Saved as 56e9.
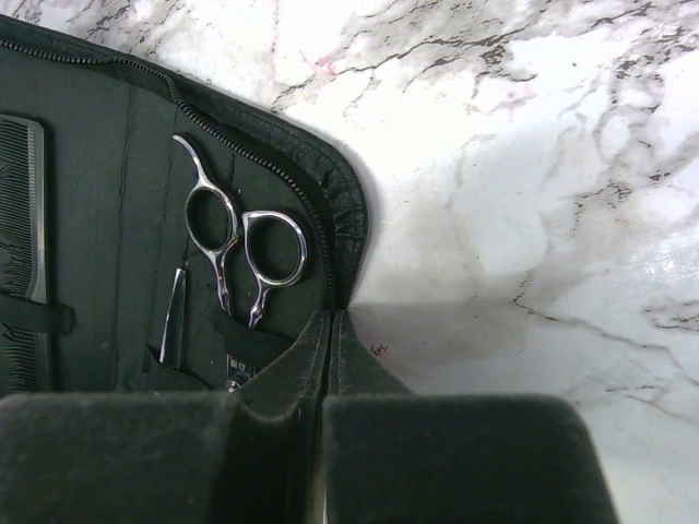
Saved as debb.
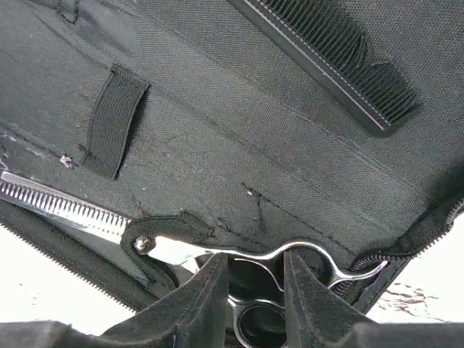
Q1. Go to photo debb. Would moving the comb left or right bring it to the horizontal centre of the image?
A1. left

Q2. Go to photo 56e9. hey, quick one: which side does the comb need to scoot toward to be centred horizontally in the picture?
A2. right

